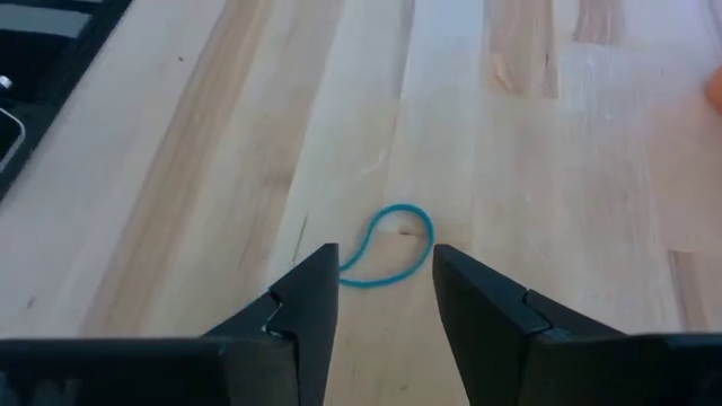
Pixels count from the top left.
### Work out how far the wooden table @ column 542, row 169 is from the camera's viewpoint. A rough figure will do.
I'd estimate 18 centimetres.

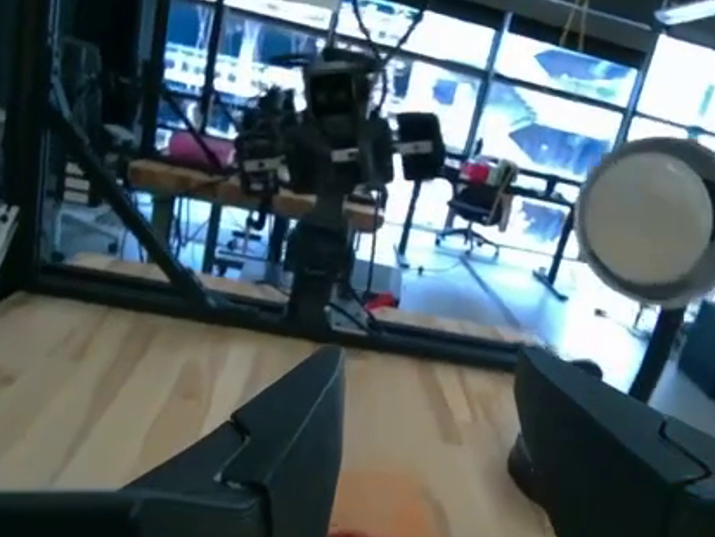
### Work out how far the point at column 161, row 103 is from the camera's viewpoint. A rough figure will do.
I'd estimate 234 centimetres.

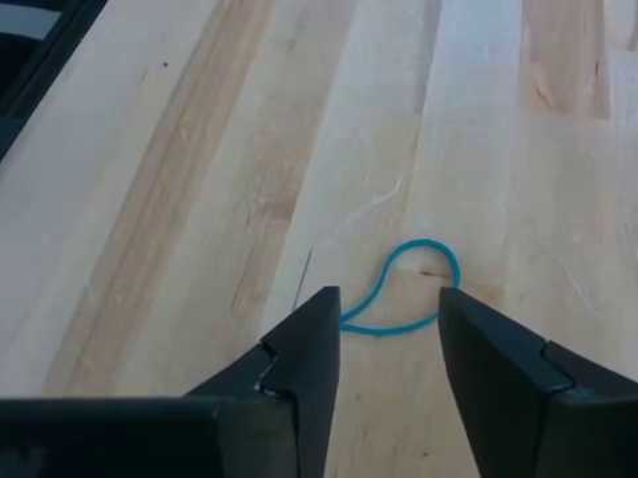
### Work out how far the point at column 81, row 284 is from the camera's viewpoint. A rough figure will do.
I'd estimate 18 centimetres.

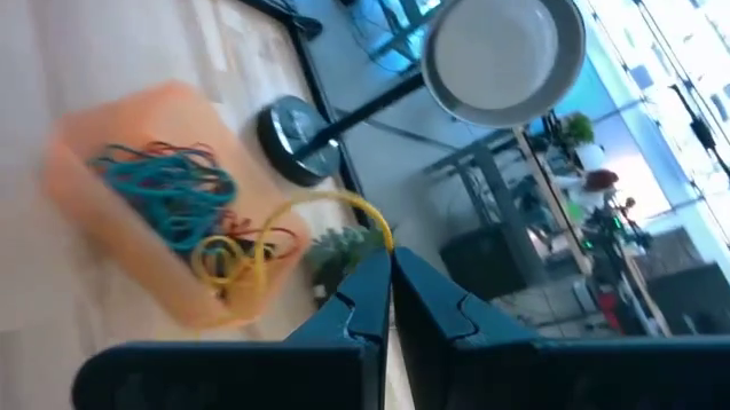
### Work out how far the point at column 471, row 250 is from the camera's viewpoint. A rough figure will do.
I'd estimate 263 centimetres.

